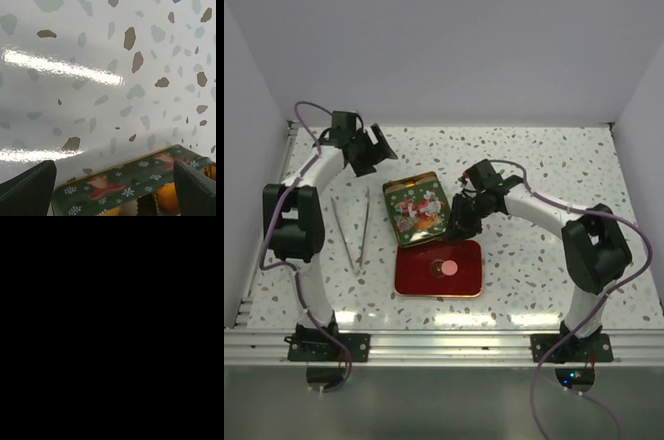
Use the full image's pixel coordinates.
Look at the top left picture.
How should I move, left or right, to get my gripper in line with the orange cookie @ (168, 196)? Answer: Right, I think.
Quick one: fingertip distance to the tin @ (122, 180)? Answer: I'd put it at 7.1 centimeters.
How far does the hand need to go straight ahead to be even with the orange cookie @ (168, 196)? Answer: About 2.9 centimeters along the axis.
